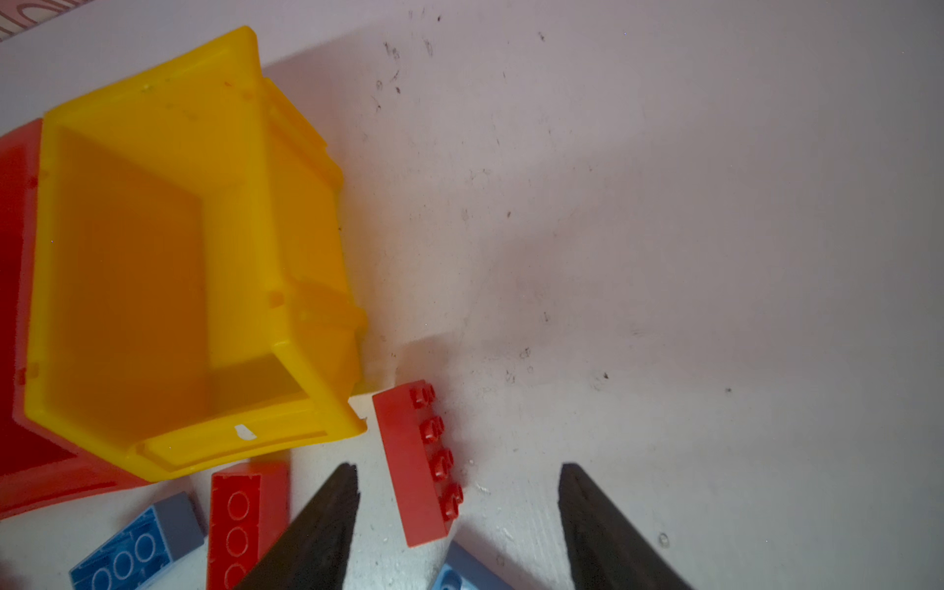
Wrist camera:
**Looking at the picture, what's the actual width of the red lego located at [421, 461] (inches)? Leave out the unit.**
1.2

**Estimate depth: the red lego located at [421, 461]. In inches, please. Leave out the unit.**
6.0

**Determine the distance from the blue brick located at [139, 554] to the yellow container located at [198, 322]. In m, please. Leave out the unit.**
0.121

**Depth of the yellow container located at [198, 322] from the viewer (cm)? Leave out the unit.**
20.4

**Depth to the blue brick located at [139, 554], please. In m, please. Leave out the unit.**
0.182

